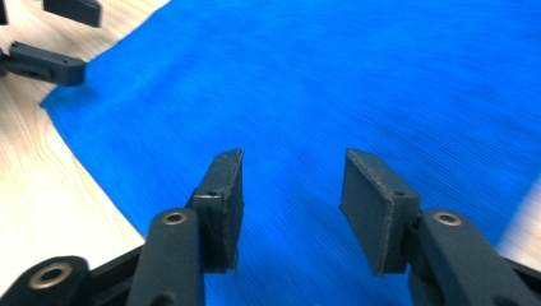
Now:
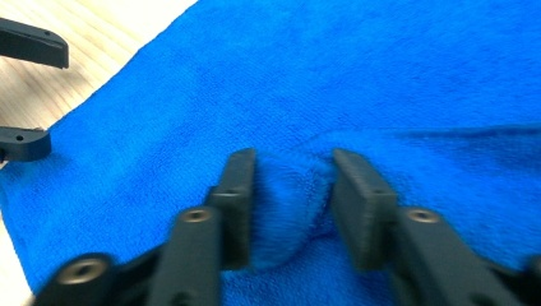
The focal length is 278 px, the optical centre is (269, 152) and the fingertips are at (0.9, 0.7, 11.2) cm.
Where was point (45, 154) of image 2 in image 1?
[81, 82]
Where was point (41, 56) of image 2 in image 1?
[80, 15]
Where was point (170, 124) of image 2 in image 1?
[180, 57]
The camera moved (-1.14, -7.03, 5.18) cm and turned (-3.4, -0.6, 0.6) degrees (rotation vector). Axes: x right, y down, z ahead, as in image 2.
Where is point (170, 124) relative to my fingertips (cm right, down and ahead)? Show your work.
Match in image 1: (180, 57)
Lens distortion: small
Corrected for the turn = (180, 57) rotated by (3.4, 0.6, -0.6) degrees = (180, 39)
Parallax in y = 39 - 124 = -85 px
Pixels from centre = 39 - 152 = -113 px
Depth = (focal length * move down - pixels from centre * move ahead) / parallax = (278 * (-7.03) - (-113) * 5.18) / (-85) = (-1954.34 - (-585.34)) / (-85) = -1369 / (-85) = 16.1 cm
Right of the camera = (x - centre x) * depth / focal length = (170 - 269) * 16.1 / 278 = -5.7 cm
Down from the camera = (y - centre y) * depth / focal length = (124 - 152) * 16.1 / 278 = -1.6 cm
Offset = (right, down, depth) - fingertips = (-5.7, -1.6, 16.1) - (0.9, 0.7, 11.2) = (-6.6, -2.3, 4.9) cm
Would closing now pinch that exact spot? no
